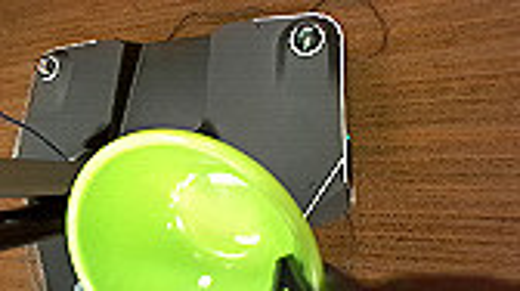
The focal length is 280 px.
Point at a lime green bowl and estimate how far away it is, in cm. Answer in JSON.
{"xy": [187, 221], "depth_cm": 16.4}
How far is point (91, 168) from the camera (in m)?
0.133
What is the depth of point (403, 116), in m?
0.562
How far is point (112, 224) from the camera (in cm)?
14.9
